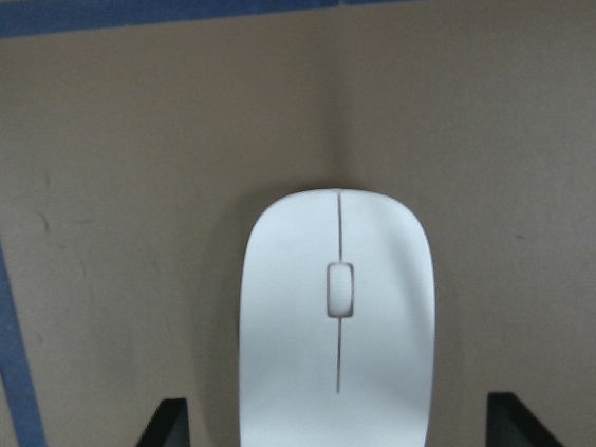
> Give me the depth of the surface at 331,165. Measure in inches. Return JSON.
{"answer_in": 6}
> Can you tell how far the surface at 424,431 is from the camera? Measure in inches. Return JSON.
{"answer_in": 6}
> Tell me the distance between the surface at 420,200 and the surface at 248,269. Measure in inches. Return JSON.
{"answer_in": 2}
> How far off is the surface at 520,108 from the surface at 39,99? Measure in inches. Return JSON.
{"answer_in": 6}
> The surface at 248,269: less than 2 inches from camera? Return JSON.
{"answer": false}
> What depth does the camera see the surface at 520,108 at? Measure in inches. Return JSON.
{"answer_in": 6}
> If you measured straight from the surface at 424,431 to the surface at 593,5 with a ruler, what would you get? Measure in inches. Return JSON.
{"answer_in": 6}
